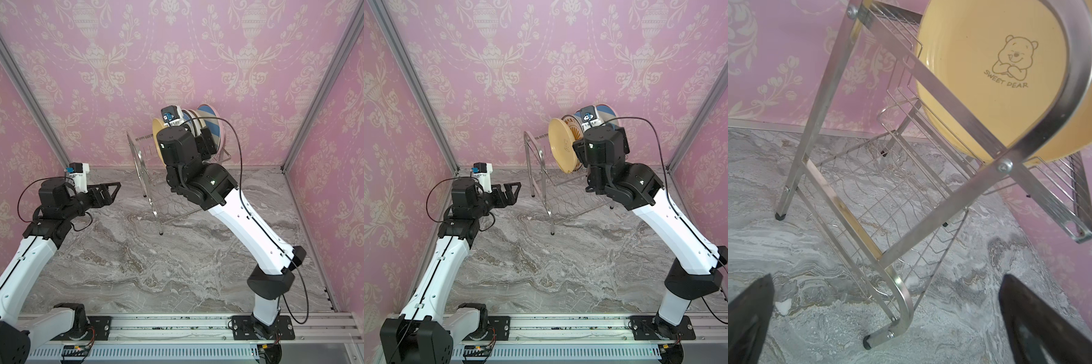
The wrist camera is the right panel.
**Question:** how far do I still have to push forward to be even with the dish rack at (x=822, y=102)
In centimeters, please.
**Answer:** 18.1

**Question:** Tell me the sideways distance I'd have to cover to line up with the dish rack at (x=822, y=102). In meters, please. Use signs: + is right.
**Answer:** -0.064

